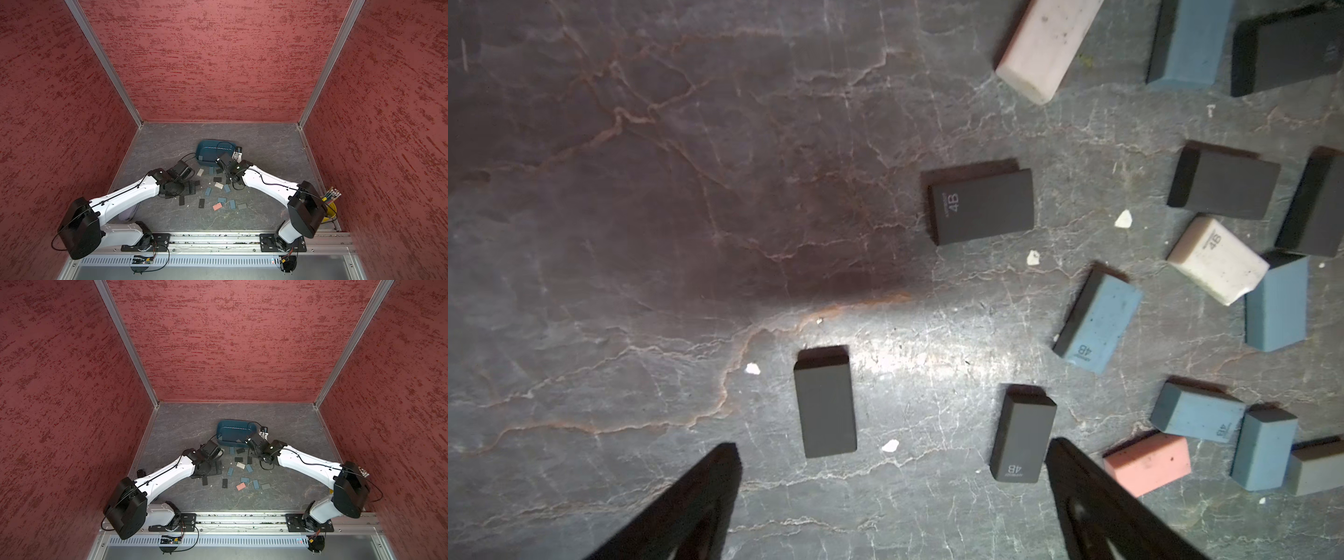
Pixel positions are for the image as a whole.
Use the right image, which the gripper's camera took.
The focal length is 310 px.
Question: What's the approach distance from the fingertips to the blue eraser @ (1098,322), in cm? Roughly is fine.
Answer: Still 7 cm.

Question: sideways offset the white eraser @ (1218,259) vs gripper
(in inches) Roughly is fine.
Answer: Something like 6 in right.

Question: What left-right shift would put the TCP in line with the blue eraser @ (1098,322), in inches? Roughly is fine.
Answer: Just about 4 in right.

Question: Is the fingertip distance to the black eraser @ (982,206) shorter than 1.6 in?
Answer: No

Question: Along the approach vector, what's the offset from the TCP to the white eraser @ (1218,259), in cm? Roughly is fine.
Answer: Close to 8 cm.

